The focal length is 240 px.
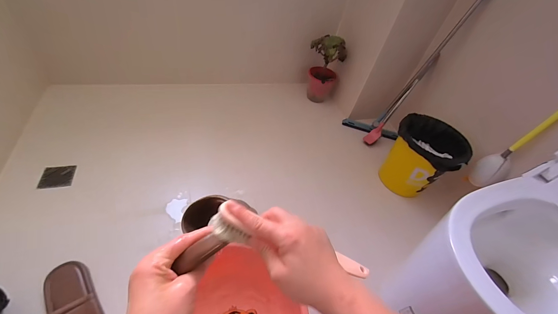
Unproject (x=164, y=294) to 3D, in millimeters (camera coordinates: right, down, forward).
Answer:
(-110, 132, 235)

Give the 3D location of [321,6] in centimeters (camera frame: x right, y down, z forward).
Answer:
(26.0, -91.3, 148.2)

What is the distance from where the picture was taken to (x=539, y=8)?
2.852 ft

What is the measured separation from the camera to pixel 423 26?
1373mm

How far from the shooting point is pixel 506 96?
1036mm

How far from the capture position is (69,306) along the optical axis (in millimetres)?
574

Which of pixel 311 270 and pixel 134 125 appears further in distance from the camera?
pixel 134 125

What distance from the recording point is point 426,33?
1.367 meters

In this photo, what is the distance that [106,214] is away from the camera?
35.45 inches

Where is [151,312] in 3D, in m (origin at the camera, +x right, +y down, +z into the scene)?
(-0.116, 0.140, 0.220)

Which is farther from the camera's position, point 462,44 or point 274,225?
point 462,44

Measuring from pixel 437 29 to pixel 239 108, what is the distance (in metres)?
1.188

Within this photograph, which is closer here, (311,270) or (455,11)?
(311,270)

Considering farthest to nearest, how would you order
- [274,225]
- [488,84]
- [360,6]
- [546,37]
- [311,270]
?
[360,6], [488,84], [546,37], [274,225], [311,270]

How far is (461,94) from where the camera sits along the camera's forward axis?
1.230 m

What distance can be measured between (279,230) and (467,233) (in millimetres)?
472

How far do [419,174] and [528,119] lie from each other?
47.5 centimetres

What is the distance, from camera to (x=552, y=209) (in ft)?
2.056

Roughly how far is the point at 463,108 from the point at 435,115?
15.6 centimetres

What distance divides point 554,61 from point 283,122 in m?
1.167

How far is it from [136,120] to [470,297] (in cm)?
144.6

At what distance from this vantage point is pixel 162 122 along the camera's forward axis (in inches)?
50.78

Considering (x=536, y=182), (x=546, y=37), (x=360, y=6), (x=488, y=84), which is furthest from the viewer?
(x=360, y=6)
